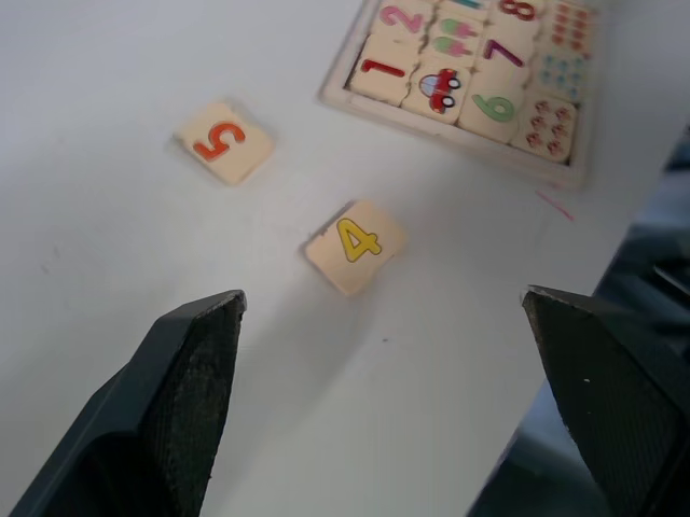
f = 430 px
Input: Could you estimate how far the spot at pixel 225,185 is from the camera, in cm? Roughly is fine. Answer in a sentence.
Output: Looking through the camera, the spot at pixel 225,185 is about 18 centimetres away.
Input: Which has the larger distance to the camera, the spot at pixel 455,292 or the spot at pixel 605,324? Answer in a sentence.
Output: Of the spot at pixel 455,292 and the spot at pixel 605,324, the one farther from the camera is the spot at pixel 455,292.
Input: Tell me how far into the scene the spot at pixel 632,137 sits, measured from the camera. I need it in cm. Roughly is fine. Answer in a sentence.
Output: The picture puts the spot at pixel 632,137 at a depth of 21 centimetres.
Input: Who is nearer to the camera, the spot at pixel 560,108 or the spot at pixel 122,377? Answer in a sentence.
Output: In the depth comparison of the spot at pixel 560,108 and the spot at pixel 122,377, the closer one is the spot at pixel 122,377.
